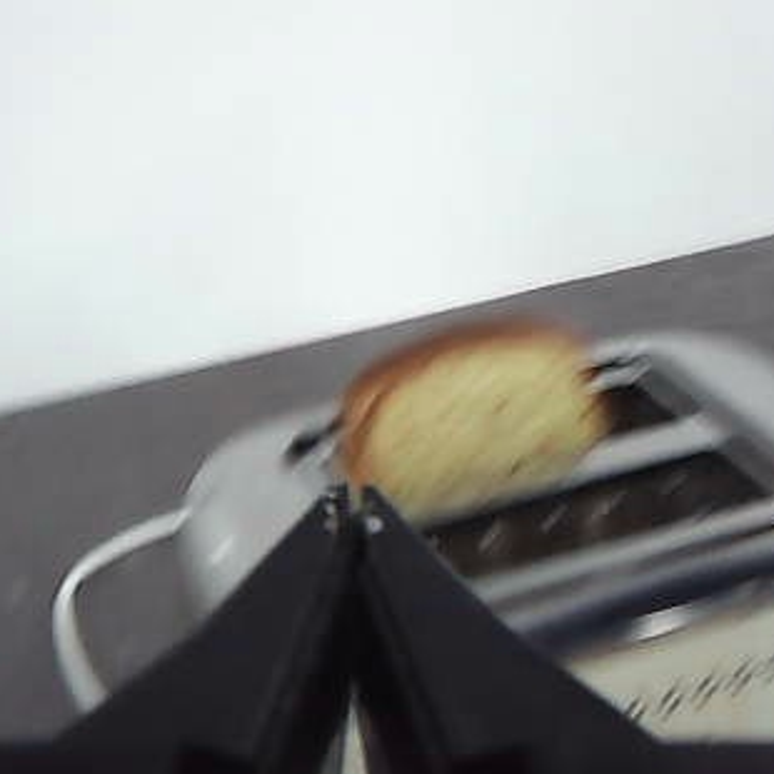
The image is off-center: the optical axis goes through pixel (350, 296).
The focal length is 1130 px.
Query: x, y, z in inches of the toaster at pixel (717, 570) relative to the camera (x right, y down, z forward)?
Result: (4.6, 3.5, 14.3)
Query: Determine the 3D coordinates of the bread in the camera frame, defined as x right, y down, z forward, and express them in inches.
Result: (1.9, 1.7, 16.7)
